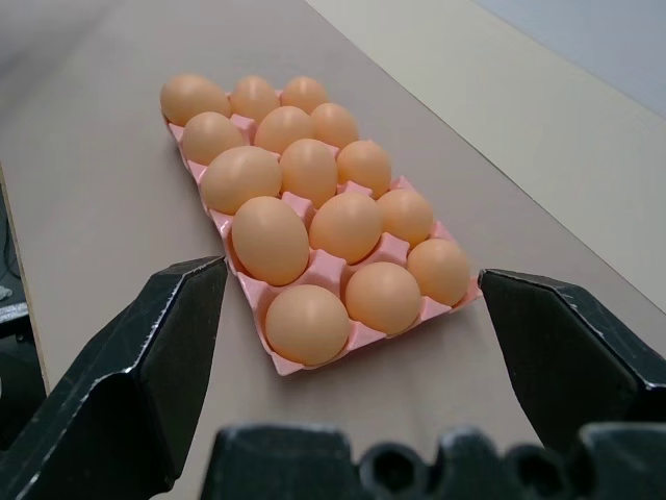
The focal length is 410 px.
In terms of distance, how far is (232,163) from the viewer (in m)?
0.240

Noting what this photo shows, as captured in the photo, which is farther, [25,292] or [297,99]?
[297,99]

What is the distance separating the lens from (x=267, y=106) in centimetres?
31.7

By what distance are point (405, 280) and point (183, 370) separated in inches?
6.37

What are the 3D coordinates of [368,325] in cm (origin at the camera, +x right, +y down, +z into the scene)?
(2.2, 4.0, 21.4)

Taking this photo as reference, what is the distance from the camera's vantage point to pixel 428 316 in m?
0.227

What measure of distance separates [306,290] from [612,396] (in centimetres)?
15.3

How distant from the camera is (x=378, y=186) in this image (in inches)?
11.12

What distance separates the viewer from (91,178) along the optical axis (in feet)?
0.912

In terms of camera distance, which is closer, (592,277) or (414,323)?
(414,323)

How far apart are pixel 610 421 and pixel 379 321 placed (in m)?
0.153

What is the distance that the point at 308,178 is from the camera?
10.13 inches

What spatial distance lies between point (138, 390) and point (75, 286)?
198 millimetres

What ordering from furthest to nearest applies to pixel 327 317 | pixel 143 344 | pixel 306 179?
1. pixel 306 179
2. pixel 327 317
3. pixel 143 344

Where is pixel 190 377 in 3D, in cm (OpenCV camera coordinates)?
(-2.5, 2.3, 7.4)

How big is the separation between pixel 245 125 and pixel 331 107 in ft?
0.220

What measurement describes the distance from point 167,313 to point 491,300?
0.242 ft

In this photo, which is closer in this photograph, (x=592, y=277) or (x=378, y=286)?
(x=378, y=286)

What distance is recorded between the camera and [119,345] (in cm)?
6.0

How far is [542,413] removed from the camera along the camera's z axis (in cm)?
7.6

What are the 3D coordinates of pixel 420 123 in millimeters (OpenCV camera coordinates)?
(96, -128, 420)

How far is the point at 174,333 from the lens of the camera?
67mm

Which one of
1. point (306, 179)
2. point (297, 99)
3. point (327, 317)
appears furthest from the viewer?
point (297, 99)
